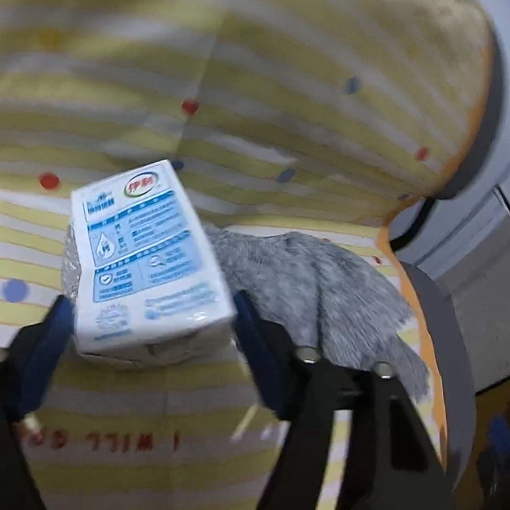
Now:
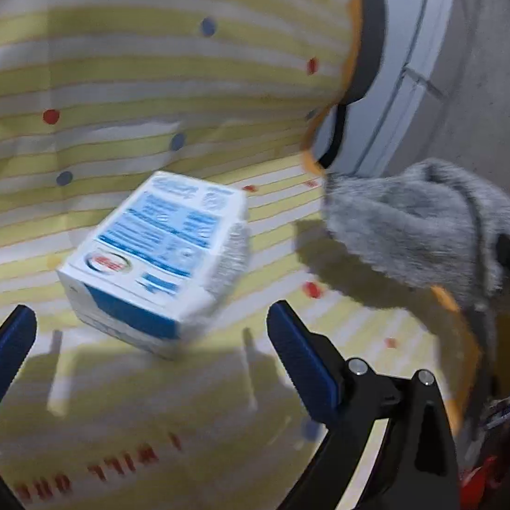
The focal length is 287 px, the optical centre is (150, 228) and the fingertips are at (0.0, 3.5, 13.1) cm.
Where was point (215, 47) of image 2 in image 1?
[352, 106]
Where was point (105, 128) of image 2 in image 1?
[232, 137]
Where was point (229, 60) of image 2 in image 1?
[359, 122]
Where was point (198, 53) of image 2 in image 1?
[337, 106]
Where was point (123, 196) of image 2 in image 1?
[220, 204]
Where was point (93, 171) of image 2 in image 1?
[204, 170]
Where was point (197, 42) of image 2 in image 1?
[339, 95]
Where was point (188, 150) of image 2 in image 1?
[291, 187]
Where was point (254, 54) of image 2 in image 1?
[381, 125]
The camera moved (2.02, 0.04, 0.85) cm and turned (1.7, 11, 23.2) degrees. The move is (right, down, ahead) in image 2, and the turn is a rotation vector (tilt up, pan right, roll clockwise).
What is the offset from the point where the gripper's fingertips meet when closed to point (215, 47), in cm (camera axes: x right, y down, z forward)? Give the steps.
Same point in image 1: (352, 106)
Lens distortion: too large to triangulate
Depth by eye ≈ 14.7 cm
Right of the camera ≈ 4.0 cm
Down from the camera ≈ -11.1 cm
From the fingertips = (right, down, depth) - fingertips = (4.0, -11.1, 14.7) - (0.0, 3.5, 13.1) = (4.0, -14.6, 1.6) cm
Would the fingertips close on that exact spot? no
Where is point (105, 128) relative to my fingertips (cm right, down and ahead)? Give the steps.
Same point in image 1: (232, 137)
Lens distortion: too large to triangulate
Depth by eye ≈ 15.9 cm
Right of the camera ≈ -2.6 cm
Down from the camera ≈ -5.9 cm
From the fingertips = (right, down, depth) - fingertips = (-2.6, -5.9, 15.9) - (0.0, 3.5, 13.1) = (-2.6, -9.4, 2.8) cm
Would the fingertips close on that exact spot? no
